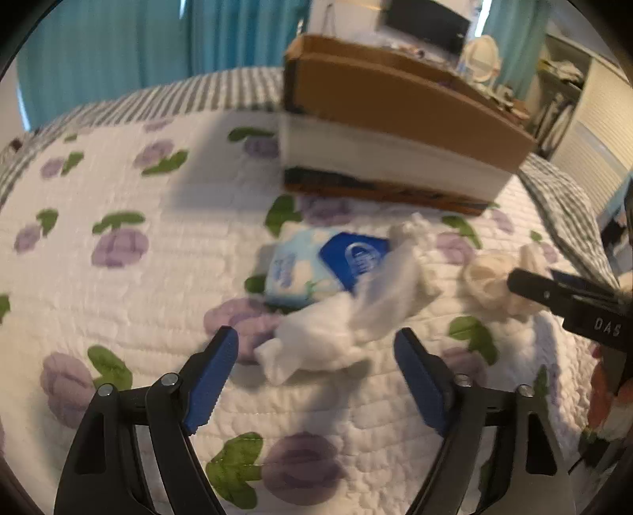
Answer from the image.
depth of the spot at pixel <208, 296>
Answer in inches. 5 in
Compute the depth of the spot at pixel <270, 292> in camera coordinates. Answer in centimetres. 13 cm
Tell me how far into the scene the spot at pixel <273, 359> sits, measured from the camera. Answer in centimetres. 10 cm
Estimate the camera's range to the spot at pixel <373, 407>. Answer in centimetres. 12 cm
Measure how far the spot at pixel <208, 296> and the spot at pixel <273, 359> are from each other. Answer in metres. 0.06 m
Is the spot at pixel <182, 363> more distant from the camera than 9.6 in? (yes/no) no
